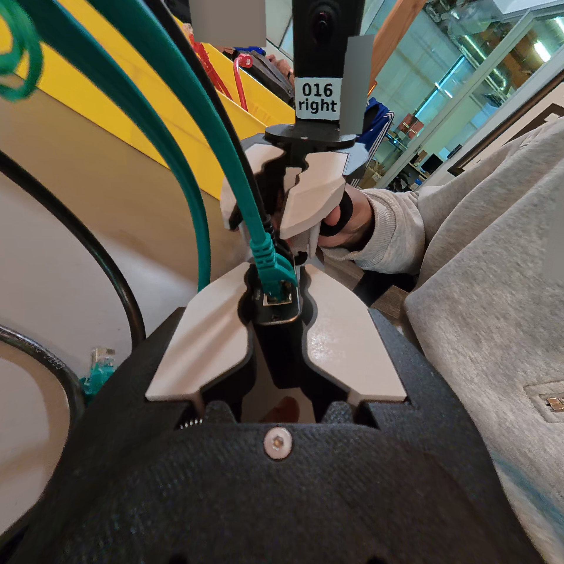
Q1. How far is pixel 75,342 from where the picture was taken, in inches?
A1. Looks like 5.1 in.

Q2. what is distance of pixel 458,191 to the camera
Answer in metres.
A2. Maybe 0.282 m.

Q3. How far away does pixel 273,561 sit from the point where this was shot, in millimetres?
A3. Looks like 36 mm.

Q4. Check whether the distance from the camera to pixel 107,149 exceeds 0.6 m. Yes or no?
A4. No

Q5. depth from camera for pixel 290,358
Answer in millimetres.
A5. Around 114 mm.

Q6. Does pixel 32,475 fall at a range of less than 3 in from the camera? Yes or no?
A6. No

